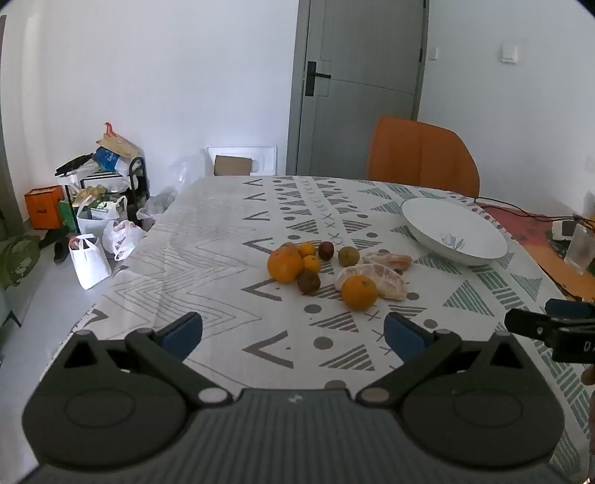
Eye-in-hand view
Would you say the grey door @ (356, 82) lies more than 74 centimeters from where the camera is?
Yes.
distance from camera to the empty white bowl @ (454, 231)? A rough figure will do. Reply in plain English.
Around 46 centimeters.
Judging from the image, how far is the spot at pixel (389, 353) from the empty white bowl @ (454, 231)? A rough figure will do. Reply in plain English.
I get 33 centimeters.
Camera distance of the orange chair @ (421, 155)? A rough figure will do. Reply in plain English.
The orange chair @ (421, 155) sits about 89 centimeters away.
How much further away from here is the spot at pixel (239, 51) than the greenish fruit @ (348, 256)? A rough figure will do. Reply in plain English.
Depth difference is 101 centimeters.
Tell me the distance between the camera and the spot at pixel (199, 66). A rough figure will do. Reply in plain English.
The camera is 138 centimeters from the spot at pixel (199, 66).
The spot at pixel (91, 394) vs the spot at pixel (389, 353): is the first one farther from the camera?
No.
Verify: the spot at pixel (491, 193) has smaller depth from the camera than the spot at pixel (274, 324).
No.
